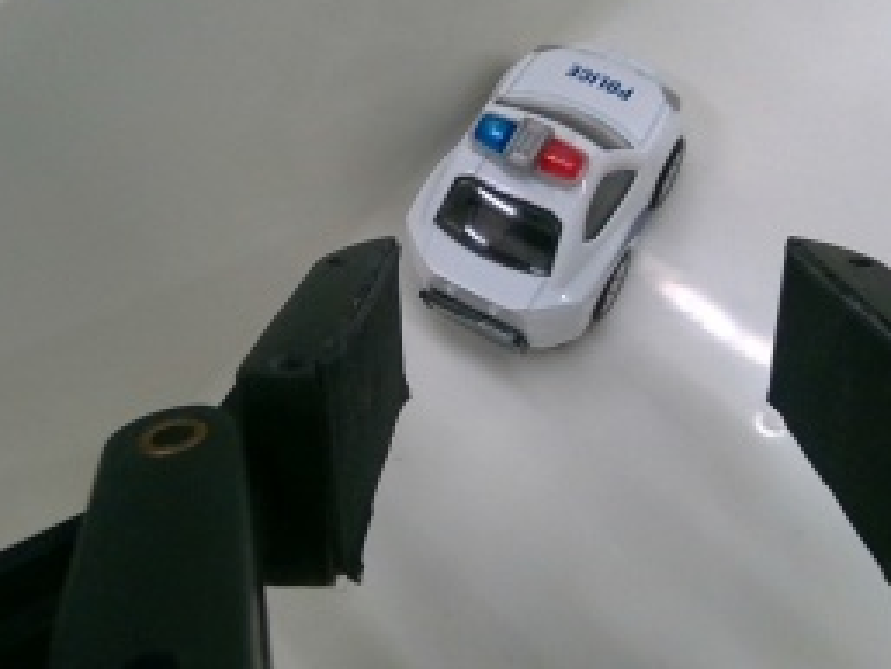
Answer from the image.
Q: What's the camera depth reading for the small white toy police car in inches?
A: 5.1 inches
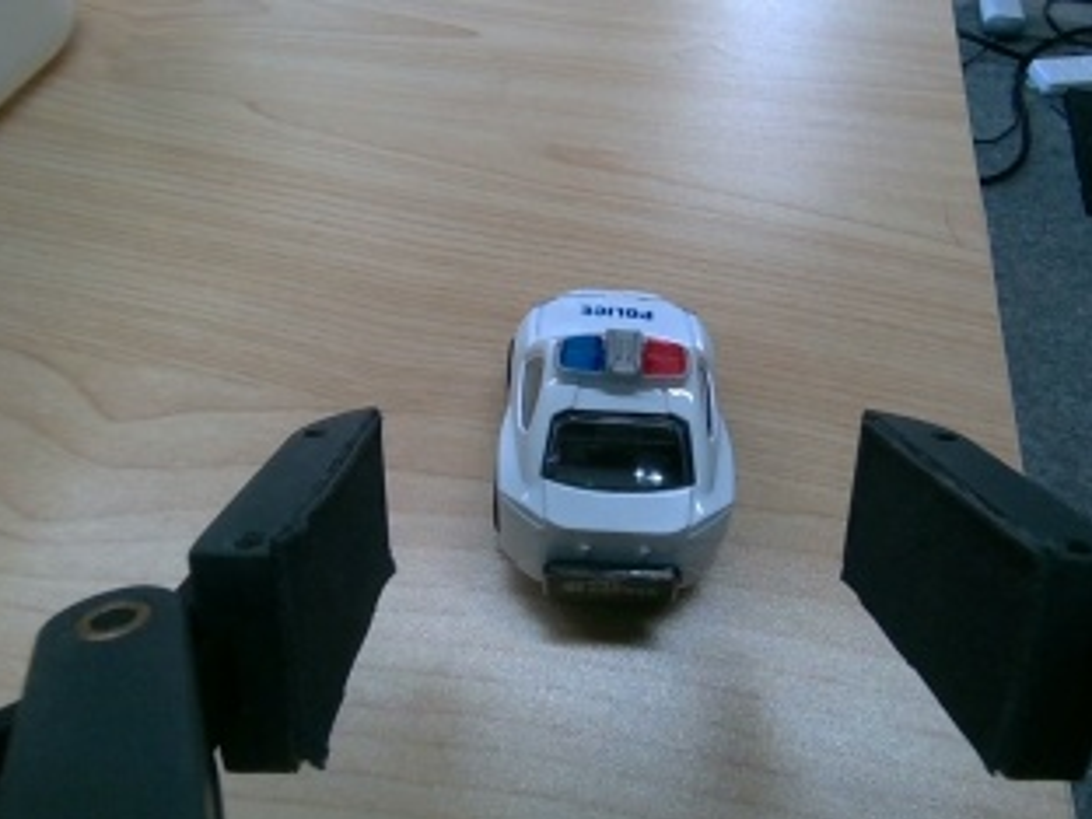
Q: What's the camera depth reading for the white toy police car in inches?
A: 4.9 inches
